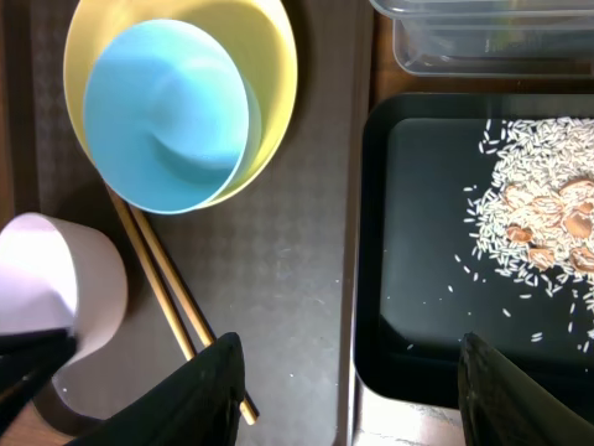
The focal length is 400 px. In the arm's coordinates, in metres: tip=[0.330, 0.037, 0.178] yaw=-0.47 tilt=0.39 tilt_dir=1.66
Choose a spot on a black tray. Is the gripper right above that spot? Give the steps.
Black tray: pixel (422, 160)
Spot straight below the gripper: (406, 247)
Error right in the picture ≈ 0.009 m
Error up in the picture ≈ 0.059 m
Picture right, in the arm's axes = (cos(yaw), sin(yaw)) = (cos(-0.47), sin(-0.47)) = (0.892, -0.453)
Picture up, in the arm's axes = (-sin(yaw), cos(yaw)) = (0.453, 0.892)
Move = error right * picture right + error up * picture up = 0.009 * (0.892, -0.453) + 0.059 * (0.453, 0.892) = (0.035, 0.049) m
Goal = tip + move = (0.330, 0.037) + (0.035, 0.049) = (0.365, 0.086) m
Length of the move = sqrt(0.035^2 + 0.049^2) = 0.060 m
Lined up (within 0.02 m)? 0.060 >= 0.02, so no
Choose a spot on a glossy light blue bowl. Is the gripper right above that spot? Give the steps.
Glossy light blue bowl: pixel (165, 99)
Spot straight below the gripper: (406, 247)
Error right in the picture ≈ -0.179 m
Error up in the picture ≈ 0.105 m
Picture right, in the arm's axes = (cos(yaw), sin(yaw)) = (cos(-0.47), sin(-0.47)) = (0.892, -0.453)
Picture up, in the arm's axes = (-sin(yaw), cos(yaw)) = (0.453, 0.892)
Move = error right * picture right + error up * picture up = -0.179 * (0.892, -0.453) + 0.105 * (0.453, 0.892) = (-0.112, 0.175) m
Goal = tip + move = (0.330, 0.037) + (-0.112, 0.175) = (0.218, 0.212) m
Length of the move = sqrt((-0.112)^2 + 0.175^2) = 0.208 m
Lined up (within 0.02 m)? 0.208 >= 0.02, so no
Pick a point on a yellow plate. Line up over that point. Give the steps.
Yellow plate: pixel (246, 24)
Spot straight below the gripper: (406, 247)
Error right in the picture ≈ -0.112 m
Error up in the picture ≈ 0.154 m
Picture right, in the arm's axes = (cos(yaw), sin(yaw)) = (cos(-0.47), sin(-0.47)) = (0.892, -0.453)
Picture up, in the arm's axes = (-sin(yaw), cos(yaw)) = (0.453, 0.892)
Move = error right * picture right + error up * picture up = -0.112 * (0.892, -0.453) + 0.154 * (0.453, 0.892) = (-0.030, 0.188) m
Goal = tip + move = (0.330, 0.037) + (-0.030, 0.188) = (0.300, 0.225) m
Length of the move = sqrt((-0.030)^2 + 0.188^2) = 0.190 m
Lined up before the move (within 0.02 m)? 0.190 >= 0.02, so no
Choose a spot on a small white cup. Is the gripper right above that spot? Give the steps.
Small white cup: pixel (57, 279)
Spot straight below the gripper: (406, 247)
Error right in the picture ≈ -0.295 m
Error up in the picture ≈ -0.039 m
Picture right, in the arm's axes = (cos(yaw), sin(yaw)) = (cos(-0.47), sin(-0.47)) = (0.892, -0.453)
Picture up, in the arm's axes = (-sin(yaw), cos(yaw)) = (0.453, 0.892)
Move = error right * picture right + error up * picture up = -0.295 * (0.892, -0.453) + (-0.039) * (0.453, 0.892) = (-0.281, 0.099) m
Goal = tip + move = (0.330, 0.037) + (-0.281, 0.099) = (0.049, 0.136) m
Length of the move = sqrt((-0.281)^2 + 0.099^2) = 0.298 m
Lined up (within 0.02 m)? 0.298 >= 0.02, so no
